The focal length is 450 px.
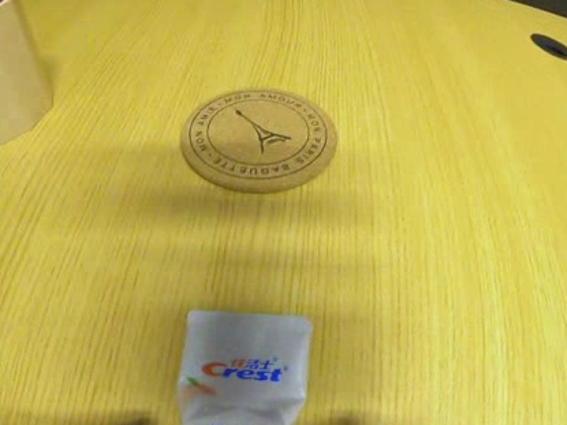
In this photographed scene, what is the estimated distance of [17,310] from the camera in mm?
182

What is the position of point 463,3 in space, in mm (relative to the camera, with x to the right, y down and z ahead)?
(216, -283, 436)

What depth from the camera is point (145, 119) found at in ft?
0.882

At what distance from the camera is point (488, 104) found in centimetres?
30.4

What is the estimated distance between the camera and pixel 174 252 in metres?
0.208

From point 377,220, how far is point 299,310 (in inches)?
2.79

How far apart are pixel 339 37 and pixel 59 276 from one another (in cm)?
30.1

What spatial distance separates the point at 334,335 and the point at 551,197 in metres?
0.181

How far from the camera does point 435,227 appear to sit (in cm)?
22.7

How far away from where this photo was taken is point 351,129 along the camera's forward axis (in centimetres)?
27.1

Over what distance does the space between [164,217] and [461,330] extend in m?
0.161

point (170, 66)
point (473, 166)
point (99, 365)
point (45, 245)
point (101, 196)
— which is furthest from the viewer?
point (170, 66)

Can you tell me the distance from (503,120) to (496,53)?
0.124m

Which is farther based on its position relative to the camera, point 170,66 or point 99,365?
point 170,66

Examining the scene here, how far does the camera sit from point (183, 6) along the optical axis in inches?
14.93

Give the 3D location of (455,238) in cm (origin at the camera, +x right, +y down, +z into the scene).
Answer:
(9.3, 1.4, 22.3)

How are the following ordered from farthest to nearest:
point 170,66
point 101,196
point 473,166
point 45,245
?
point 170,66 > point 473,166 > point 101,196 > point 45,245

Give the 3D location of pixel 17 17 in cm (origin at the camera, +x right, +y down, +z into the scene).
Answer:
(-15.7, -14.1, 20.7)

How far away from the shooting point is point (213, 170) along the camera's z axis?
0.240 metres

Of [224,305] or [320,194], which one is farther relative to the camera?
[320,194]

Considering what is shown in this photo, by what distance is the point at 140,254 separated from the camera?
0.677 feet

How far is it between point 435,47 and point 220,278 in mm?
304
